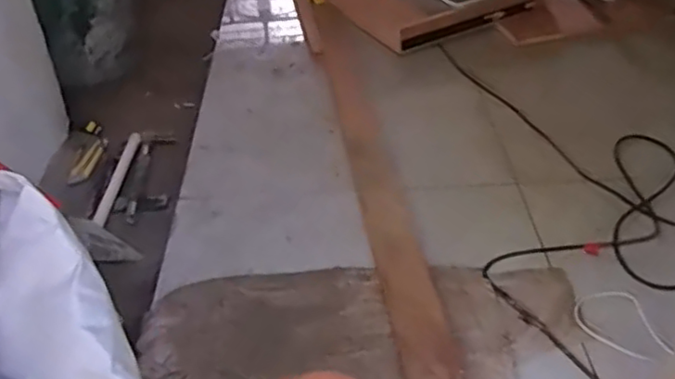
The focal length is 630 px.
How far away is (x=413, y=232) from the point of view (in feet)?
3.272

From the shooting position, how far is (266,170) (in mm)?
1142

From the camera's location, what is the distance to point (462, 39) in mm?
1490

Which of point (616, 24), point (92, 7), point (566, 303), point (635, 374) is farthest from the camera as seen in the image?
point (616, 24)

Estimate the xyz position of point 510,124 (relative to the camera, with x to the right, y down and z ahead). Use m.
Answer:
(0.340, -0.128, 1.245)

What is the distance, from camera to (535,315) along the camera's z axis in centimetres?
87.1

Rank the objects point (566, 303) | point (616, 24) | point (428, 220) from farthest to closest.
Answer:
point (616, 24) → point (428, 220) → point (566, 303)

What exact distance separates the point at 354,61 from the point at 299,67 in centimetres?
13.6

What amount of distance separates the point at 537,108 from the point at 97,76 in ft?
3.253

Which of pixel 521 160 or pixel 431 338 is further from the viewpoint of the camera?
pixel 521 160

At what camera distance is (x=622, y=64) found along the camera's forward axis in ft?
4.512

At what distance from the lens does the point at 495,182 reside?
1110 millimetres

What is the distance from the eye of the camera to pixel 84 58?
143.6cm

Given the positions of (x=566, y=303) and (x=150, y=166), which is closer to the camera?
(x=566, y=303)

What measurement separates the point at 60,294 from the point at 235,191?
0.449 metres

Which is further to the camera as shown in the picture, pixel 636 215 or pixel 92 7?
pixel 92 7

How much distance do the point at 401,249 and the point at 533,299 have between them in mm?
204

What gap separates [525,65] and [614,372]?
0.800 meters

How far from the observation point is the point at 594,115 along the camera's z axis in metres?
1.287

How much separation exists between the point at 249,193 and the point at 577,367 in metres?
0.588

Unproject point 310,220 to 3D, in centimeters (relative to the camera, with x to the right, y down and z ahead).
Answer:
(-4.5, 5.0, 103.0)

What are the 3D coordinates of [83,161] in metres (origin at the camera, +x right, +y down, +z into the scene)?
(-0.503, -0.055, 1.248)

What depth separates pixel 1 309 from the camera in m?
0.699
